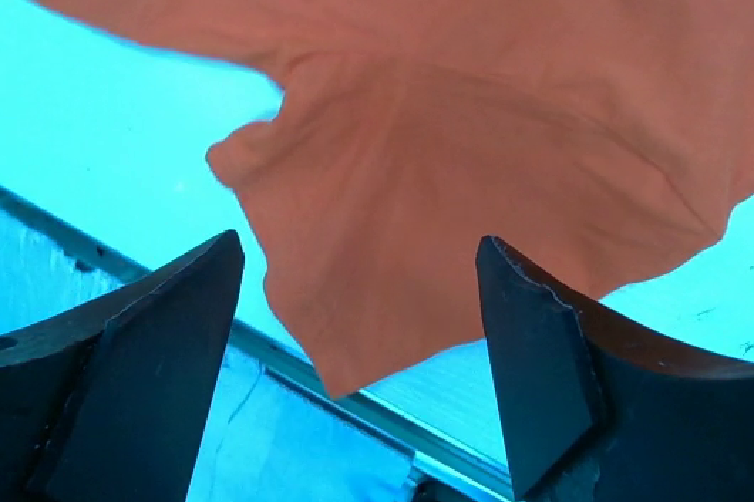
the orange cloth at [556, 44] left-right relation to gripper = right
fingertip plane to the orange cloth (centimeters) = 10.2
